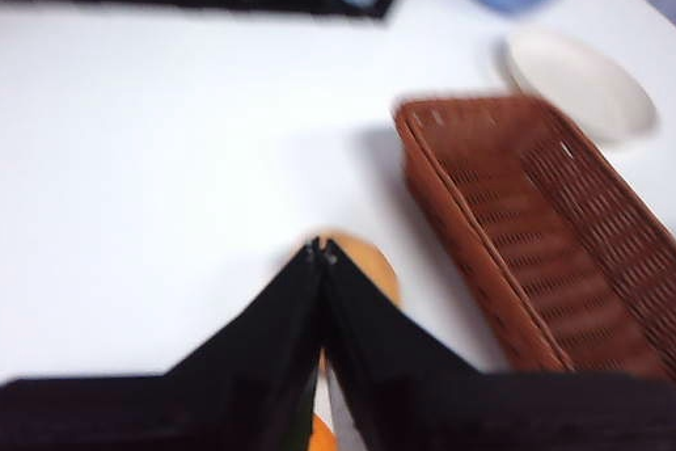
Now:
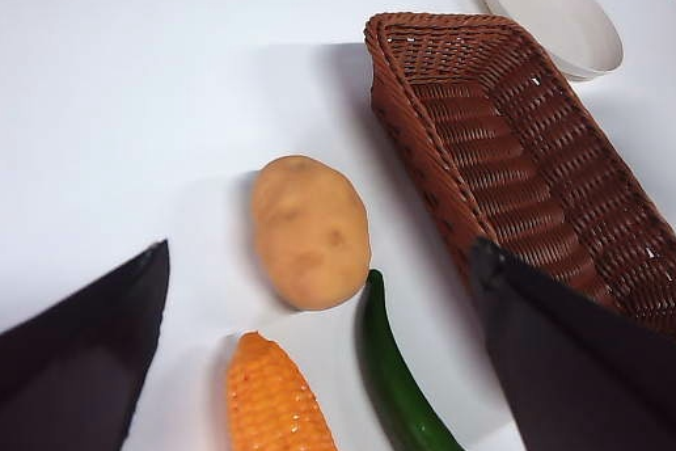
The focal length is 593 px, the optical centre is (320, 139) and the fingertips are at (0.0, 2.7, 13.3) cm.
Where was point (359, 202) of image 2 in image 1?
[391, 271]
